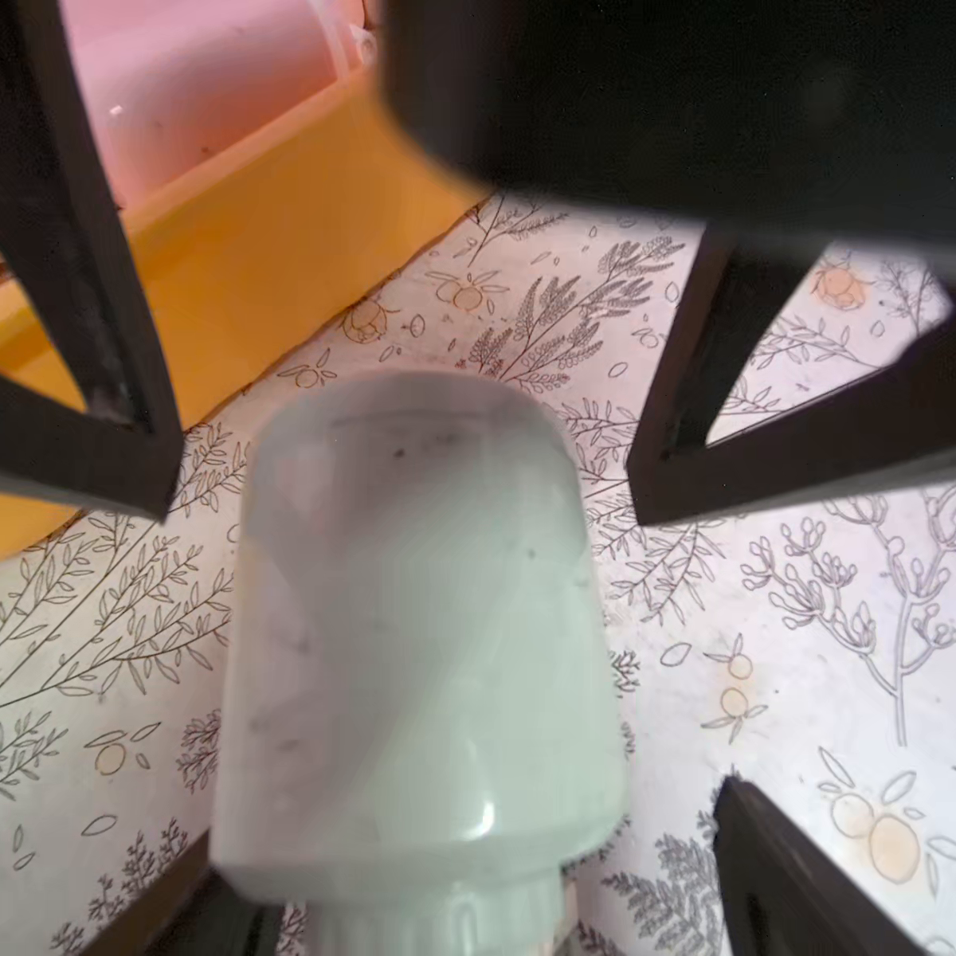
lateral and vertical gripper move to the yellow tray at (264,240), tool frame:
left 59 mm, up 81 mm
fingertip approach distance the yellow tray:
79 mm
